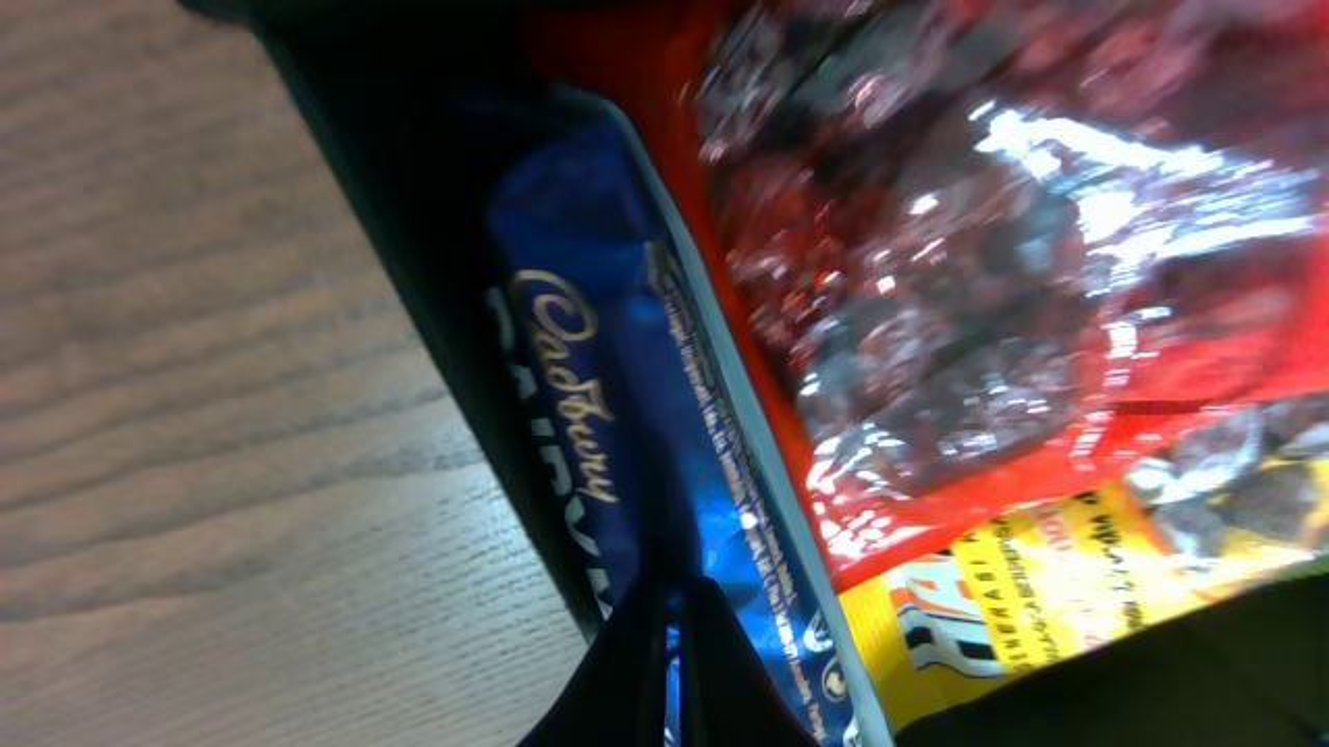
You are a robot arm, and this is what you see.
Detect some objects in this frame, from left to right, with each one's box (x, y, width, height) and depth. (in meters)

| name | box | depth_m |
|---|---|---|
| blue Cadbury chocolate bar | [488, 118, 365, 629] | 0.085 |
| red transparent candy bag | [532, 0, 797, 587] | 0.090 |
| yellow snack packet | [841, 413, 488, 317] | 0.136 |

